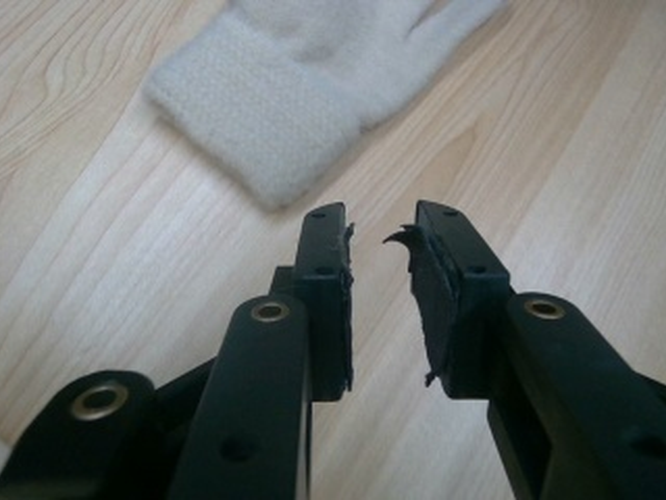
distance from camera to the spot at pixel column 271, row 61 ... 0.185 meters
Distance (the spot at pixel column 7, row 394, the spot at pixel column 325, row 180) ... 0.135 meters
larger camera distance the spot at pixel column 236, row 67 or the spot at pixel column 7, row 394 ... The spot at pixel column 236, row 67
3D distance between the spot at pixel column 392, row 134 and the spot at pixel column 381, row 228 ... 0.044 meters
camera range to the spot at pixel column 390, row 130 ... 0.196 meters
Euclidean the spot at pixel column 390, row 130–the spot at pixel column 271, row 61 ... 0.057 meters
